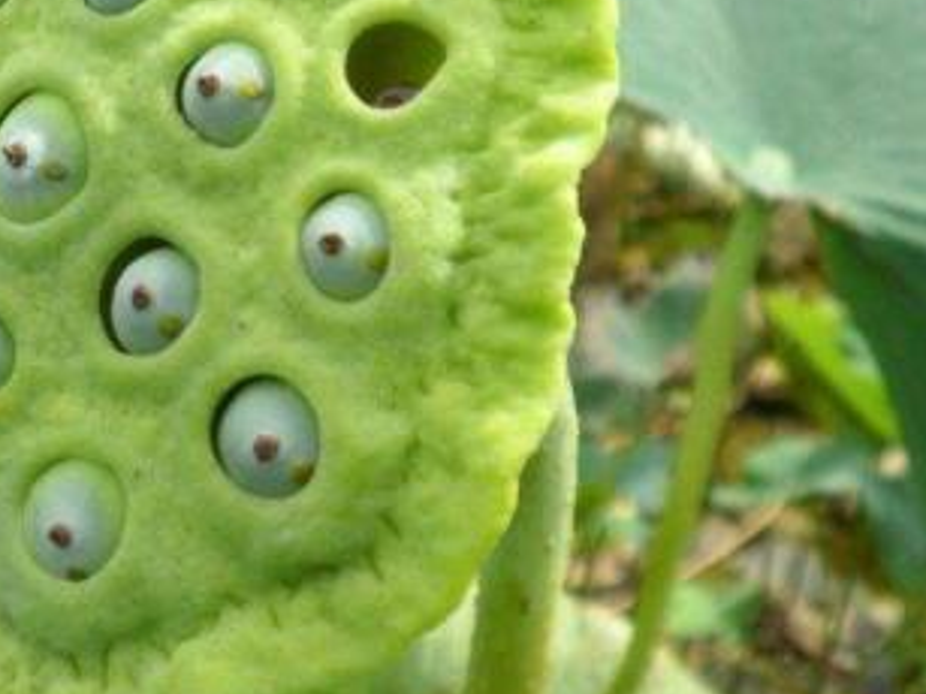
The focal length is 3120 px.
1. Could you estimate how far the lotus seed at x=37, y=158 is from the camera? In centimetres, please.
33.2
